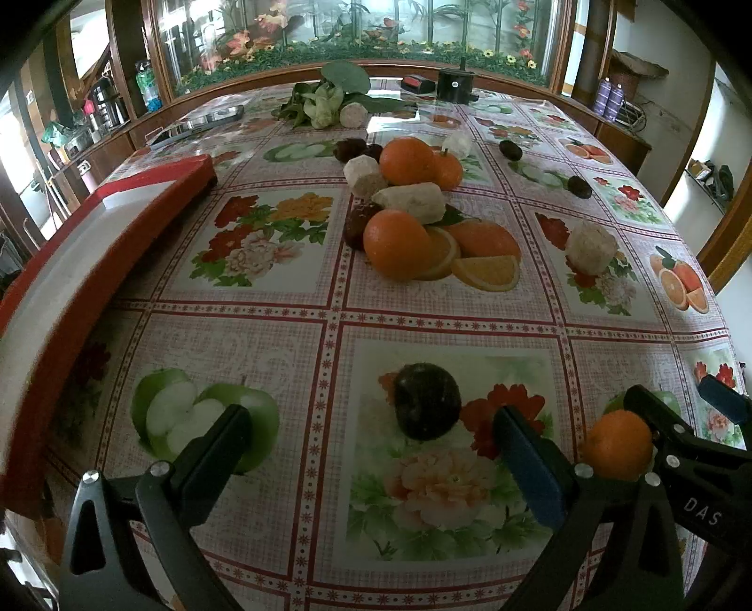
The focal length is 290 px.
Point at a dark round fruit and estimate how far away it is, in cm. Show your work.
Location: (426, 395)
Edges: (395, 406), (459, 395)
Size in the image = sqrt((459 - 395)^2 + (406 - 395)^2) = 65 px
Real size: about 2.4 cm
Distance = focal length * real size / size in the image = 290 * 2.4 / 65 = 10.7 cm
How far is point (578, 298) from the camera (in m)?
0.145
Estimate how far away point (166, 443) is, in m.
0.101
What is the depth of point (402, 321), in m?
0.137
